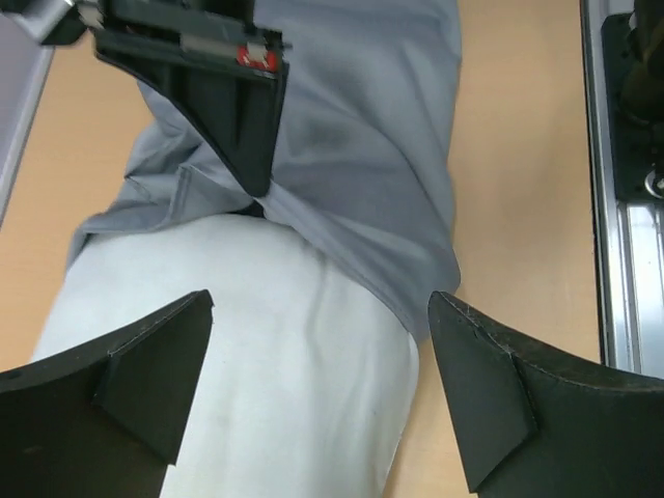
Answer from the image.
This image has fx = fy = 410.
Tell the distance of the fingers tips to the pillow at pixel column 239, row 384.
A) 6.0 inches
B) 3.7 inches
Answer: A
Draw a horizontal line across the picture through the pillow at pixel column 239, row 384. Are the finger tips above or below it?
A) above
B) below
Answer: A
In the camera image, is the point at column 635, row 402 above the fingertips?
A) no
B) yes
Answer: A
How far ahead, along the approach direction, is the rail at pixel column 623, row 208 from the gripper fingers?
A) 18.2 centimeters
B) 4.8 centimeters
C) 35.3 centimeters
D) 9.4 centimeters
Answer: A
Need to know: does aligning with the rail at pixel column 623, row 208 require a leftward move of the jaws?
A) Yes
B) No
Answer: B
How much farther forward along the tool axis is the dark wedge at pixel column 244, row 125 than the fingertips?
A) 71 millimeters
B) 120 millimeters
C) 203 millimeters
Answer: B
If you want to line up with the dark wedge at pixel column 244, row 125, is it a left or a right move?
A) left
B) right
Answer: A
